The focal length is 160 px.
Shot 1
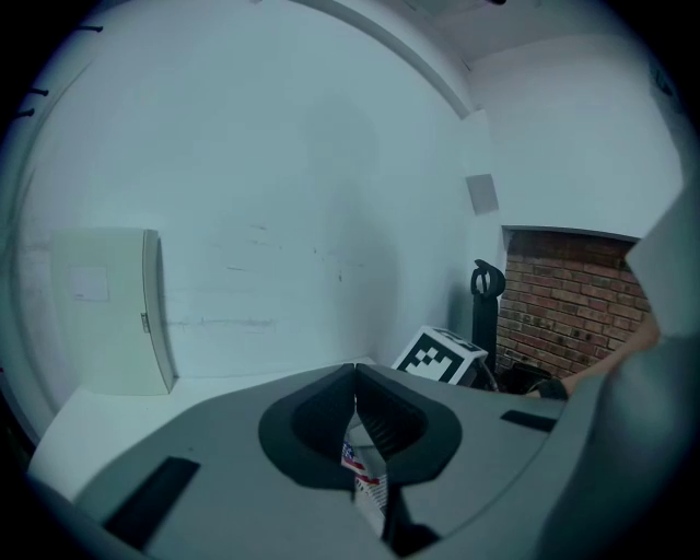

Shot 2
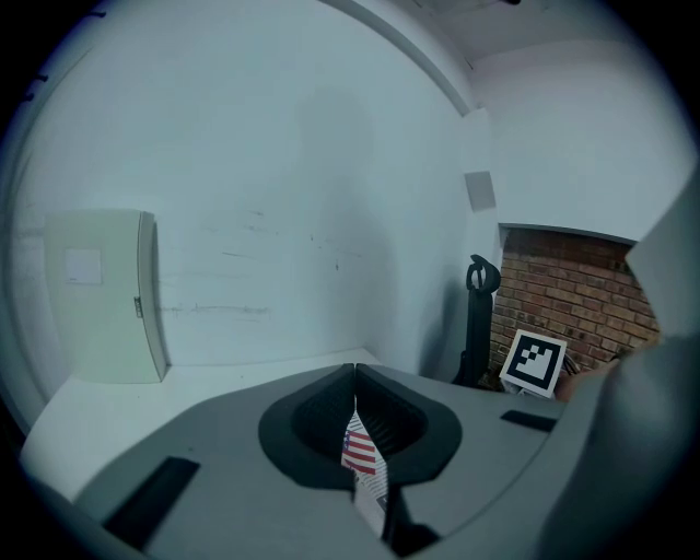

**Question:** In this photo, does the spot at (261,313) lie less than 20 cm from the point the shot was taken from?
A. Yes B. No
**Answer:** B. No

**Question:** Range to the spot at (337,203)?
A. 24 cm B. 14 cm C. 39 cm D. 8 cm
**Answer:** C. 39 cm

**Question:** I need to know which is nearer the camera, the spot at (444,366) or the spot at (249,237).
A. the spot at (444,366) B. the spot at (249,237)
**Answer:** B. the spot at (249,237)

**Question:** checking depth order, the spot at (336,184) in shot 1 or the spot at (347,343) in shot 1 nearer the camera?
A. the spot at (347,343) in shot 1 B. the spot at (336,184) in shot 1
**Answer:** B. the spot at (336,184) in shot 1

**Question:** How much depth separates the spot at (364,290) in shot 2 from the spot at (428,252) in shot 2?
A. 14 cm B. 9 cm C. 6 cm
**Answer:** A. 14 cm

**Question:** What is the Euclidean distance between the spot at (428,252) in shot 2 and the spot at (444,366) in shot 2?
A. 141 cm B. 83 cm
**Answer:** B. 83 cm

